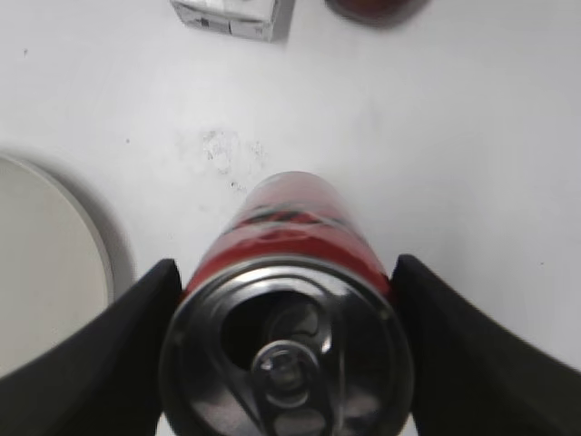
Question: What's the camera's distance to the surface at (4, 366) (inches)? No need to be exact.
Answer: Somewhere near 13 inches.

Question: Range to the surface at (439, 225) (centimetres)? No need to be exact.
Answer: Around 33 centimetres.

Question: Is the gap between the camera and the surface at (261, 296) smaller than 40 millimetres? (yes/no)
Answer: No.

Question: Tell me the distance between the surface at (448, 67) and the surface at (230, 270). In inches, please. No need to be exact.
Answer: About 11 inches, straight-line.

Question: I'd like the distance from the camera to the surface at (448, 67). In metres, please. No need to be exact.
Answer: 0.32 metres.

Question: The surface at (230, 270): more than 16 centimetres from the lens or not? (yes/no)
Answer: No.

